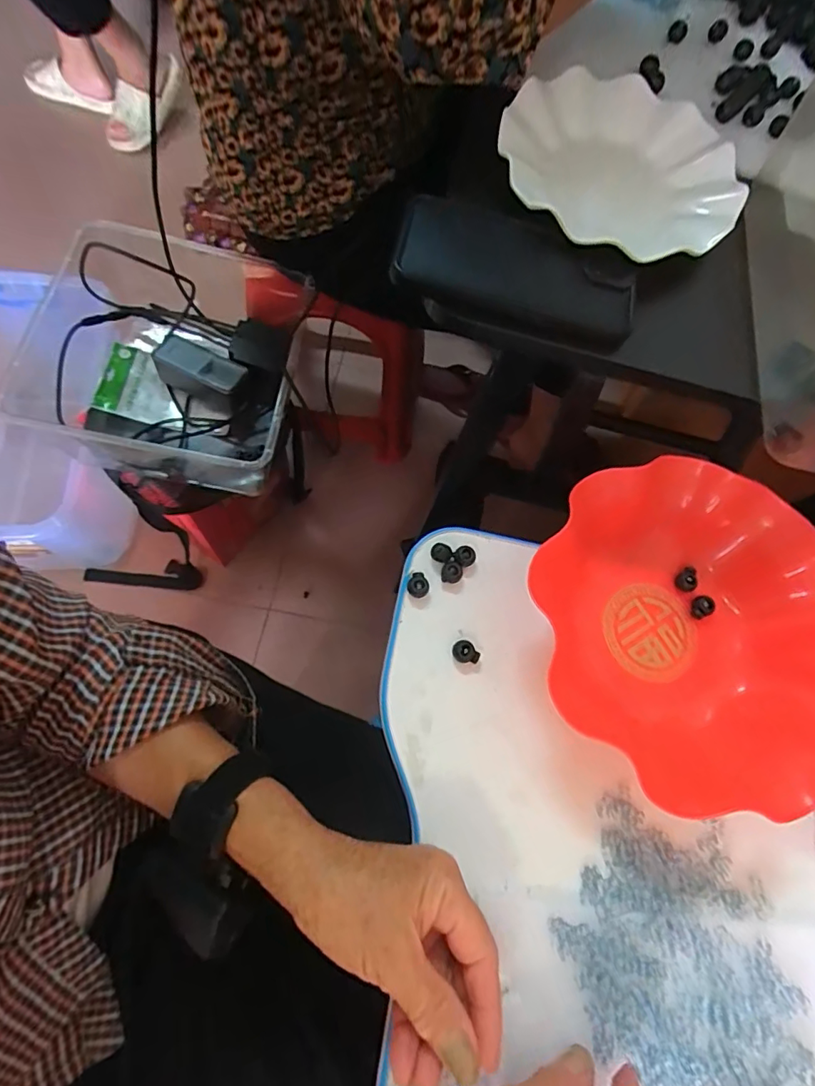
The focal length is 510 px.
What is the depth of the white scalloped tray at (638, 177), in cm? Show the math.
Endpoints: (497, 151), (735, 151)
True size ≈ 17.8 cm
Apparent size = 735 - 497 = 238 px
Depth = focal length · true size / apparent size = 510 · 17.8 / 238 = 38.1 cm
